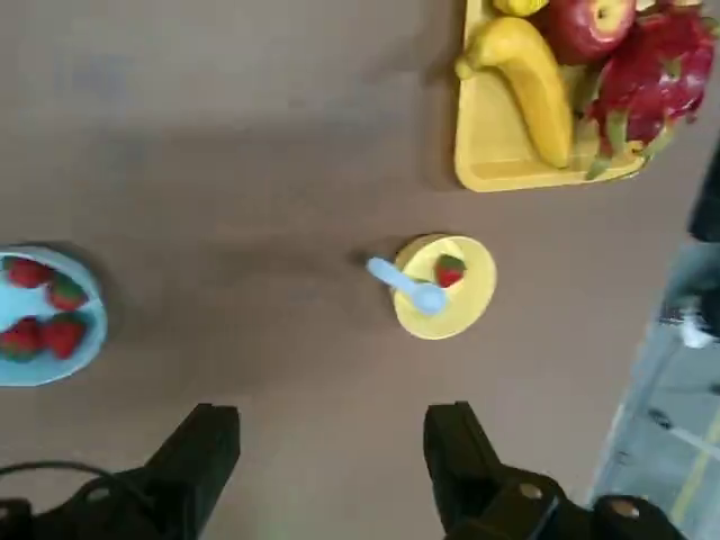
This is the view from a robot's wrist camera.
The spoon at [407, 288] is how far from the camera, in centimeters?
43 cm

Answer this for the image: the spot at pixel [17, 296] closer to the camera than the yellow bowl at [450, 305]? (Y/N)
Y

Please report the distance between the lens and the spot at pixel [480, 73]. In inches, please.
17 in

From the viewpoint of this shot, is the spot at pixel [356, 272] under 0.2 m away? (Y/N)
N

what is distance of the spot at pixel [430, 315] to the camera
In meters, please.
0.49 m

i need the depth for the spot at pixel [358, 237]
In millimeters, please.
458 mm

